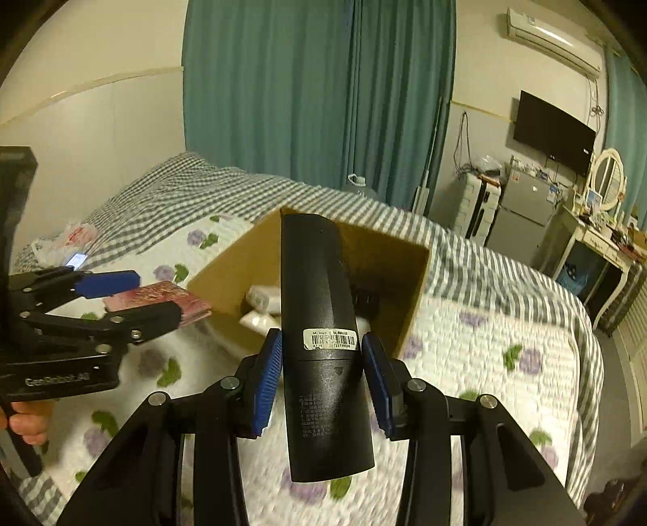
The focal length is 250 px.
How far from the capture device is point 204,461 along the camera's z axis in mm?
44

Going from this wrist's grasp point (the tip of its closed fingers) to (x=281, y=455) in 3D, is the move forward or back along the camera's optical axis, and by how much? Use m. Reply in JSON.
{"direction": "forward", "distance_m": 0.074}

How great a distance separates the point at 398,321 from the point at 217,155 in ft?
4.285

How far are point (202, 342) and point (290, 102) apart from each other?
1.644m

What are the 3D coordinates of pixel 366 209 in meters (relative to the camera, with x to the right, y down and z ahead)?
(0.099, -0.142, 0.555)

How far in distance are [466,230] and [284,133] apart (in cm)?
143.9

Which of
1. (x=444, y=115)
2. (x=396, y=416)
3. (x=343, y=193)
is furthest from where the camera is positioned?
(x=444, y=115)

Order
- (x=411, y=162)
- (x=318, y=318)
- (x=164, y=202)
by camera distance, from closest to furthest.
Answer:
(x=318, y=318) < (x=164, y=202) < (x=411, y=162)

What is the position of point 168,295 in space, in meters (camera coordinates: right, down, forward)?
(-0.112, 0.017, 0.154)

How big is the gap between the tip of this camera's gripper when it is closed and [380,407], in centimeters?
5.8

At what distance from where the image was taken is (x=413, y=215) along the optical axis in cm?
53.9

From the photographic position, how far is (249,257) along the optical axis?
0.322m

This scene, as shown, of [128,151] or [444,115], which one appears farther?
[444,115]

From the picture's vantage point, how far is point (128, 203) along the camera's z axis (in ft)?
2.191

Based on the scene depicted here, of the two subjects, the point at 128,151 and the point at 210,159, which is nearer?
the point at 128,151

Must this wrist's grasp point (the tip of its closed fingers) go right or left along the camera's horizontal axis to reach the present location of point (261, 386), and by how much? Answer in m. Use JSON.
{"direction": "left", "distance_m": 0.022}

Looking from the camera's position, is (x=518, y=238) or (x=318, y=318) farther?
(x=518, y=238)

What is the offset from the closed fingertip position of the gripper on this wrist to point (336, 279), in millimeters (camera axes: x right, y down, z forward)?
(5, -32, 2)

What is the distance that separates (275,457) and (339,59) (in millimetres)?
2432

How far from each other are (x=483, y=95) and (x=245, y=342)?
2.242m

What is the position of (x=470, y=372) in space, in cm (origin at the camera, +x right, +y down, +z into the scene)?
(19.1, 13.1, 26.5)

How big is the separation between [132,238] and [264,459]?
0.449m

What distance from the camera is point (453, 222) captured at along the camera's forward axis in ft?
5.423

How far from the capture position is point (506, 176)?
126.8 centimetres

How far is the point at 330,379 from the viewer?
9.8cm

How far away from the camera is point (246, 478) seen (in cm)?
18.0

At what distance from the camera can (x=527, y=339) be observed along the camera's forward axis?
262mm
